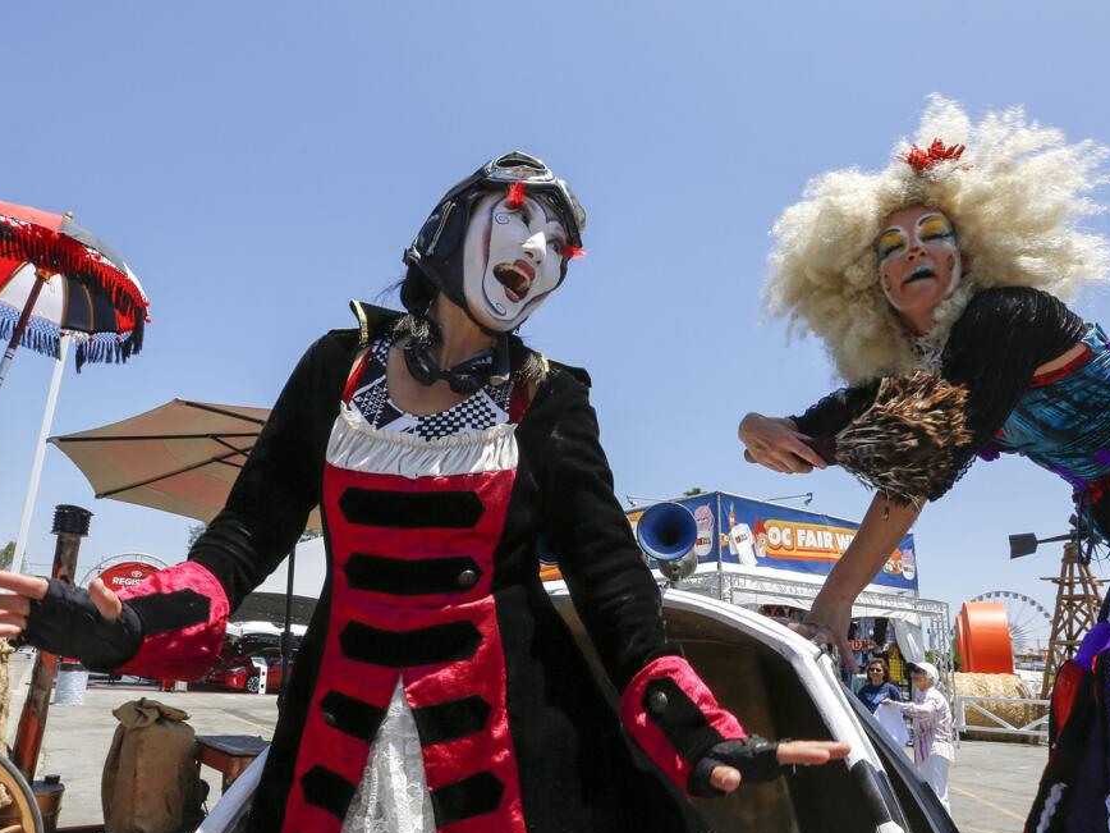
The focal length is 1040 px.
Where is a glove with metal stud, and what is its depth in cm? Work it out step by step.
Location: (102, 634)
Endpoints: (23, 634), (207, 614)
Span in the image = √((207 − 23)² + (634 − 614)²) = 185 px
Actual span ≈ 21.8 cm
Distance from the camera = focal length × actual span ÷ span in the image = 1040 × 21.8 ÷ 185 = 122.6 cm
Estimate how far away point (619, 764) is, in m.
1.370
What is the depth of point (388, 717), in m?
1.345
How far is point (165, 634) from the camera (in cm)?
129.0
